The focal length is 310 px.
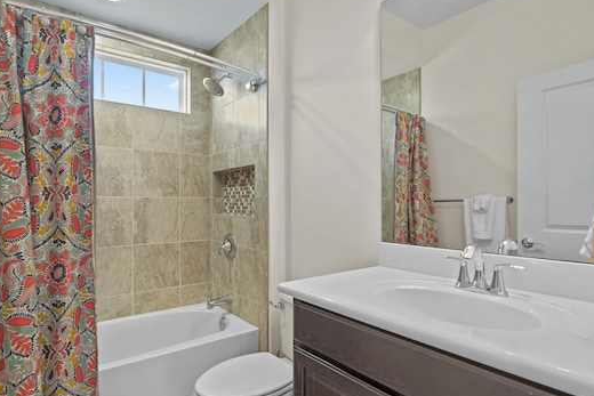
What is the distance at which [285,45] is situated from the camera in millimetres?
1947

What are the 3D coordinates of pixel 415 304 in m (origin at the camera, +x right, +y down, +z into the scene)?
(0.39, 0.35, 1.05)

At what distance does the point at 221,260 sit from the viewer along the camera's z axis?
7.87ft

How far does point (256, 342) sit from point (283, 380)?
0.62 metres

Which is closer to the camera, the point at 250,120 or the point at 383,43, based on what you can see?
the point at 383,43

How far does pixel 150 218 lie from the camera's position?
2287 mm

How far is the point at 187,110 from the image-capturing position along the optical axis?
250 cm

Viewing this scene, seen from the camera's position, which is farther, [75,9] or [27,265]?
[75,9]

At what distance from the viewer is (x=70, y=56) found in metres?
1.22

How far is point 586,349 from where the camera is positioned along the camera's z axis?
1.94 feet

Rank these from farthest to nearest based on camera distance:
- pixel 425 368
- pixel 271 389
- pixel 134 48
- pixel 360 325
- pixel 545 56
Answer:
pixel 134 48 > pixel 271 389 > pixel 545 56 > pixel 360 325 > pixel 425 368

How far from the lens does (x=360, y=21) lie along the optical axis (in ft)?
4.96

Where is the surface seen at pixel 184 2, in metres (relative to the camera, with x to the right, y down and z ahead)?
(-0.72, -1.23, 1.97)

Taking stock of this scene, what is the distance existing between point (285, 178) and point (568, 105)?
128cm

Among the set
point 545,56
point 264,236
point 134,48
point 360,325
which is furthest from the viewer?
point 134,48

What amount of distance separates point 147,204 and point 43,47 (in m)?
1.28

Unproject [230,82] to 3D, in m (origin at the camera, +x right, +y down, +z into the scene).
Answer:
(-0.50, -0.85, 2.31)

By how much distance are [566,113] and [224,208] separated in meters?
2.08

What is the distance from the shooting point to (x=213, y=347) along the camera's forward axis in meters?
1.79

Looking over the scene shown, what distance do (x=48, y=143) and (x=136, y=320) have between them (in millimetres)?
1447

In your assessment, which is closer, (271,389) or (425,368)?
(425,368)

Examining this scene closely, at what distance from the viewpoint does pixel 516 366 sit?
0.55 m

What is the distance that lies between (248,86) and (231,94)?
1.12ft
